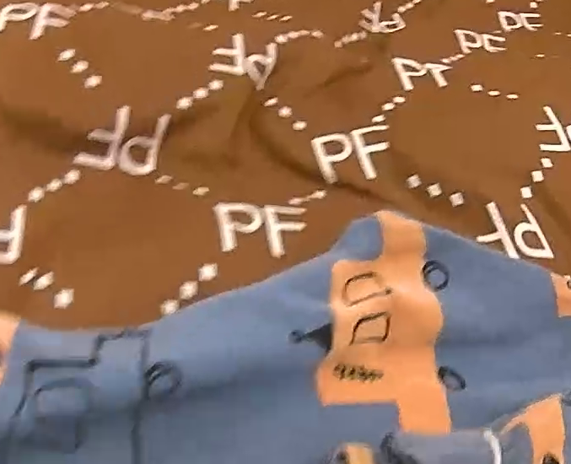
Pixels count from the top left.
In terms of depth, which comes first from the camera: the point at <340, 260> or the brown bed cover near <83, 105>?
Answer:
the point at <340, 260>
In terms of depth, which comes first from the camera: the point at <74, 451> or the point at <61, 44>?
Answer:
the point at <74, 451>
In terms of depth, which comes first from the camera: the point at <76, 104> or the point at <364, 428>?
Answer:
the point at <364, 428>
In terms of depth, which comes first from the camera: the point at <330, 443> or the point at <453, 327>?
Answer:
the point at <330, 443>
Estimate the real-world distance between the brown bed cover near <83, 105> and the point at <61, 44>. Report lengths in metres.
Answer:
about 0.034 meters
